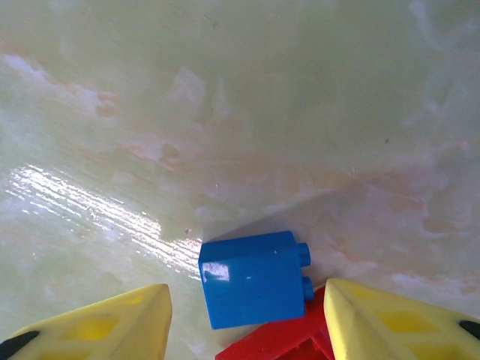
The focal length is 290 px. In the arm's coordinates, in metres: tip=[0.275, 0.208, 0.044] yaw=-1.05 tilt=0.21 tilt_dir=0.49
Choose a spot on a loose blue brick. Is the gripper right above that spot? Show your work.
Loose blue brick: pixel (252, 280)
Where the gripper would land: (246, 263)
Gap right in the picture ≈ 0.002 m
Gap up in the picture ≈ -0.007 m
Picture right, in the arm's axes = (cos(yaw), sin(yaw)) = (cos(-1.05), sin(-1.05)) = (0.498, -0.867)
Picture up, in the arm's axes = (-sin(yaw), cos(yaw)) = (0.867, 0.498)
Move = gap right × picture right + gap up × picture up = 0.002 × (0.498, -0.867) + (-0.007) × (0.867, 0.498) = (-0.005, -0.005) m
New position = tip + move = (0.275, 0.208) + (-0.005, -0.005) = (0.270, 0.203) m
Length of the move = √((-0.005)² + (-0.005)²) = 0.007 m
Lined up (within 0.02 m)? 0.007 < 0.02, so yes
